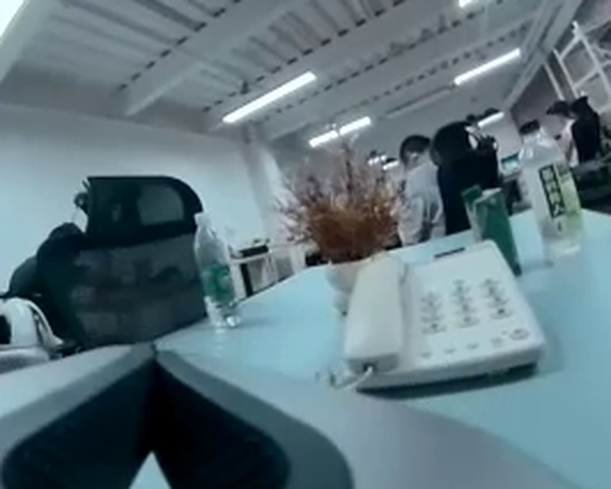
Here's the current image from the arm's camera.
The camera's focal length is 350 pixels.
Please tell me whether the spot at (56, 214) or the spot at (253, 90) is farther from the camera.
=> My answer is the spot at (253, 90).
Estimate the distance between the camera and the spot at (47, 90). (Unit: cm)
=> Looks like 236 centimeters.
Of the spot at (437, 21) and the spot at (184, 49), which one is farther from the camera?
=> Probably the spot at (437, 21).
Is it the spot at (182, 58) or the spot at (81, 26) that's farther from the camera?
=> That would be the spot at (182, 58).
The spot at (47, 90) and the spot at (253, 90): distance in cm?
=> 249 centimeters
